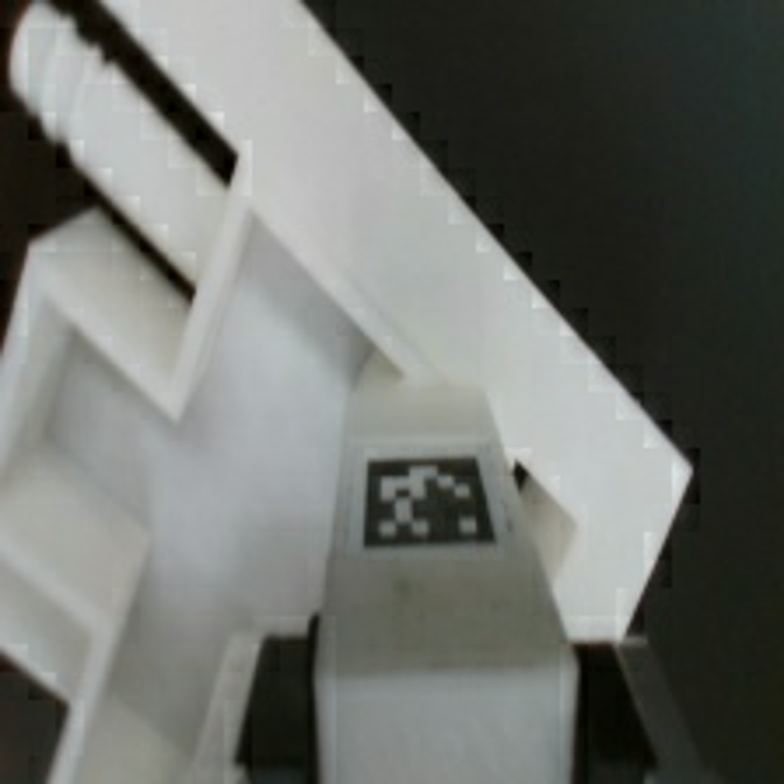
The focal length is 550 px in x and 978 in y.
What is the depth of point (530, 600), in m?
0.070
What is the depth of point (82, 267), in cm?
12.4
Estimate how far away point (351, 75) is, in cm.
11.2
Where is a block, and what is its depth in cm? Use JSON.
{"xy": [428, 554], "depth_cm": 7.6}
